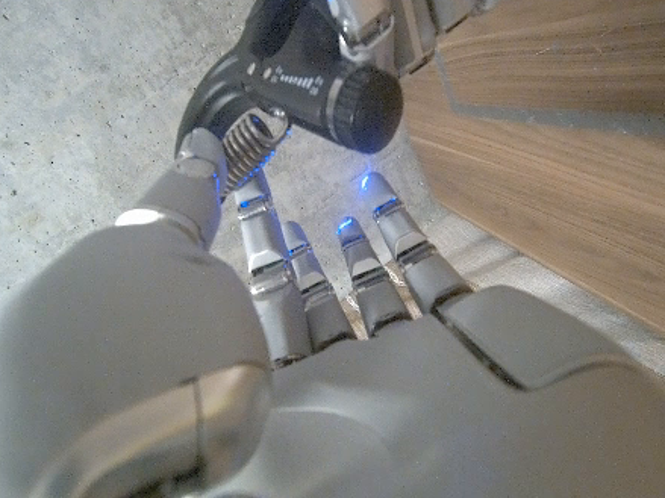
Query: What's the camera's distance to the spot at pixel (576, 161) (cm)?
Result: 37.7 cm.
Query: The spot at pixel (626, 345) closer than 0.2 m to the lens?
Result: No.
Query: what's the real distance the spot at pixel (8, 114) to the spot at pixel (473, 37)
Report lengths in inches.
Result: 29.7 in.
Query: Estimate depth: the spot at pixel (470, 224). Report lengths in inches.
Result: 29.7 in.
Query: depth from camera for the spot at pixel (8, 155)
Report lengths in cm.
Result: 61.1 cm.
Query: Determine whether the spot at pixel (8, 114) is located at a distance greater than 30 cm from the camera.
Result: Yes.
